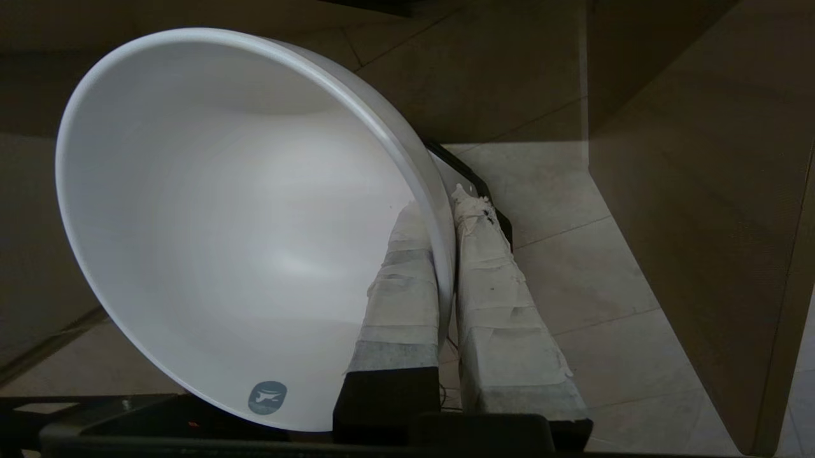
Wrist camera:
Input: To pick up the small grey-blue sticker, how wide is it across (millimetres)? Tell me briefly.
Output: Edge to edge, the small grey-blue sticker spans 13 millimeters.
